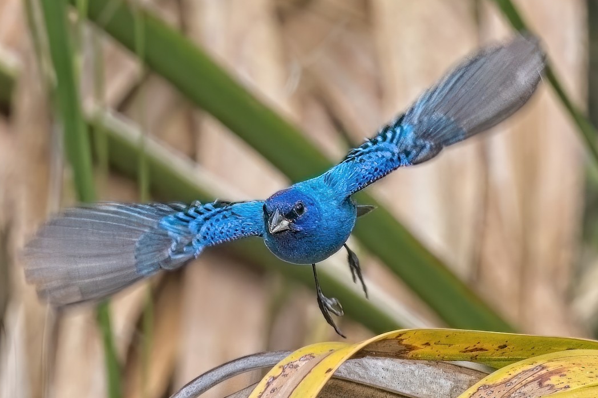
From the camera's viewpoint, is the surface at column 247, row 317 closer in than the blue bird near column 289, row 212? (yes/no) No
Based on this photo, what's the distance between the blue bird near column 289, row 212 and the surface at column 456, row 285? 0.112 meters
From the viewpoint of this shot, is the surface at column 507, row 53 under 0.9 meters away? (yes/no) Yes
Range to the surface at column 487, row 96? 0.439 meters
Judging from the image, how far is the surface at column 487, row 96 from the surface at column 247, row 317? 0.208 meters
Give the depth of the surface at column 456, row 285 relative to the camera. 0.510 meters
